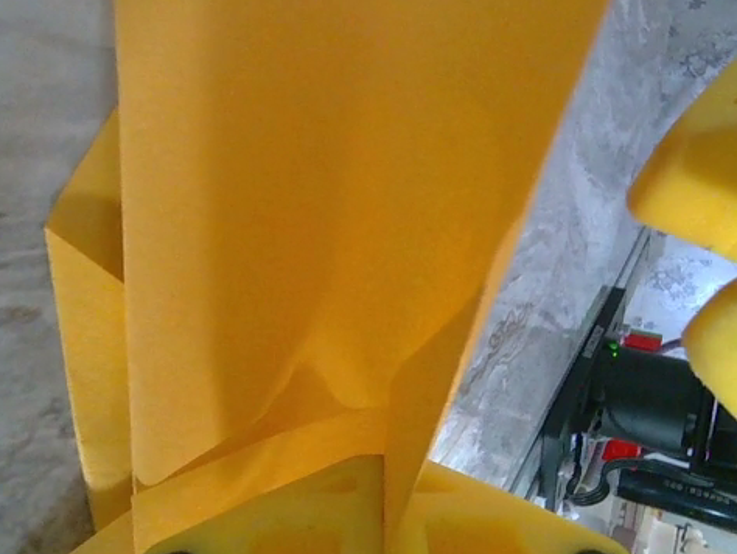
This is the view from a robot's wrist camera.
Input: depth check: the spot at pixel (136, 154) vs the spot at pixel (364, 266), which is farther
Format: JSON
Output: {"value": "spot at pixel (364, 266)"}
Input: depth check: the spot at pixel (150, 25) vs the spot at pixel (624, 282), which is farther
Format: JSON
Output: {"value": "spot at pixel (624, 282)"}
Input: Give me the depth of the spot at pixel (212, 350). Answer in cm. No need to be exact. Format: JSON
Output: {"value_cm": 8}
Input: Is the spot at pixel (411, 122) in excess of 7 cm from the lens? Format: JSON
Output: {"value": true}
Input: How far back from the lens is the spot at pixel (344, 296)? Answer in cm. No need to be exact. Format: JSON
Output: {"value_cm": 9}
